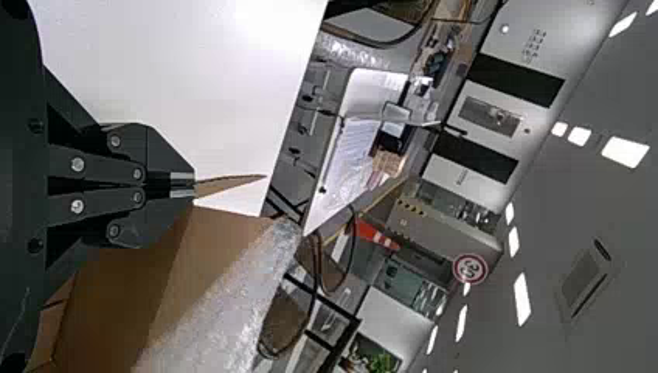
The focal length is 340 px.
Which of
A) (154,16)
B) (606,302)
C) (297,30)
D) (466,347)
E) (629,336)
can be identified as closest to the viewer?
(154,16)

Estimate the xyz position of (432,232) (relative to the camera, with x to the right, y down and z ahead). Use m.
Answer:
(2.466, 1.131, 8.054)

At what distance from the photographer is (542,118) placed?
8.528m

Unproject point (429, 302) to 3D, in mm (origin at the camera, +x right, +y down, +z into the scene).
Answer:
(2497, 2933, 8389)

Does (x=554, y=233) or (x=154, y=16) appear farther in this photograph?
(x=554, y=233)

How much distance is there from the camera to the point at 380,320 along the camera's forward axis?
26.837ft

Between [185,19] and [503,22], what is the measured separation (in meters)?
10.119

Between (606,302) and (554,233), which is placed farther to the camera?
(554,233)

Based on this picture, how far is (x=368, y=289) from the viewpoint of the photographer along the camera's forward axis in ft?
27.605

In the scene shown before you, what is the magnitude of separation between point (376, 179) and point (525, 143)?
341.80 inches

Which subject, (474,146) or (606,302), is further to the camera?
(474,146)

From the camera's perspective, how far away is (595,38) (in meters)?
7.767

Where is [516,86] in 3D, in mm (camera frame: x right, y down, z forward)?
(4820, -2558, 8617)

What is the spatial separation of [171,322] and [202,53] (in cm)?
25.1

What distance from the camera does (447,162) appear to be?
9687 mm

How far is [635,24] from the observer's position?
21.237ft

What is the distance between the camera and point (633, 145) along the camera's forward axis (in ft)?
13.104

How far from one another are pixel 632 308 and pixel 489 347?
9.167 feet

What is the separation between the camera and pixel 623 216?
344.2cm

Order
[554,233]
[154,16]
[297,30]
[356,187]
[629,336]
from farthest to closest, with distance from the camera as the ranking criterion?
[554,233] > [629,336] > [356,187] > [297,30] > [154,16]

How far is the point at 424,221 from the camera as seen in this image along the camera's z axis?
8069mm

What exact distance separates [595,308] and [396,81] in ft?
10.553

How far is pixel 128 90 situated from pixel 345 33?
0.838 meters
